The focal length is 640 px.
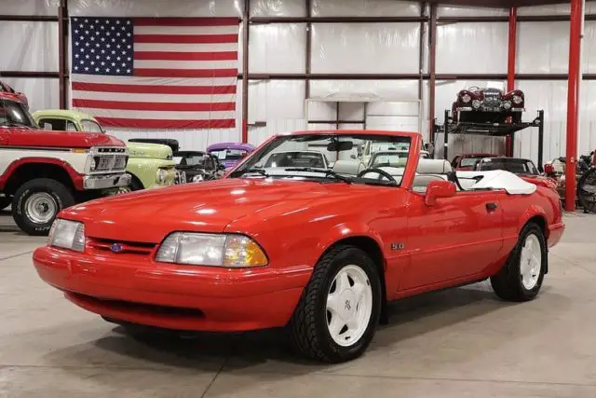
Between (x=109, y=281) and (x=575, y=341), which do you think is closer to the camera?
(x=109, y=281)

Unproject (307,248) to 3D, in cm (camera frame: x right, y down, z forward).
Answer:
(5, 24, 314)

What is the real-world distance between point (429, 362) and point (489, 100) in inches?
548

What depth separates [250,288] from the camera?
292cm

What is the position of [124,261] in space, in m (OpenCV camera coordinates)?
(-0.83, 0.30, 3.07)

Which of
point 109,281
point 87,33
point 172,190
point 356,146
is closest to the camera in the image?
point 109,281

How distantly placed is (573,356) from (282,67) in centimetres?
1666

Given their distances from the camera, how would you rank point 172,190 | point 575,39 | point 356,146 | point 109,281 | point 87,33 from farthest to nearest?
point 87,33
point 575,39
point 356,146
point 172,190
point 109,281

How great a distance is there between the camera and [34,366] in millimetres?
3348

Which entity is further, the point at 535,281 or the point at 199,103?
the point at 199,103

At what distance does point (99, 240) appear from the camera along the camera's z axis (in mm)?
3262

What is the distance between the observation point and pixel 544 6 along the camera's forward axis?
1889 cm

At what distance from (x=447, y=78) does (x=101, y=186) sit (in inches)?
500

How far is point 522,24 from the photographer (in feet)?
62.4

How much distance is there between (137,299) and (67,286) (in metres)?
0.49

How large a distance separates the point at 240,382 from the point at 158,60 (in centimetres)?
1713

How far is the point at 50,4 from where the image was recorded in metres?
19.2

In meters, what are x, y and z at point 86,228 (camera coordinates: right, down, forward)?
(-1.09, 0.15, 3.30)

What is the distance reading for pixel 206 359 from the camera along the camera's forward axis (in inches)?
136

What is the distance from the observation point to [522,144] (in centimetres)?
1930

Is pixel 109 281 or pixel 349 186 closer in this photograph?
pixel 109 281

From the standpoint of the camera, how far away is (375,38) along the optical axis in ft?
63.2

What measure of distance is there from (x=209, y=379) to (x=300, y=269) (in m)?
0.70
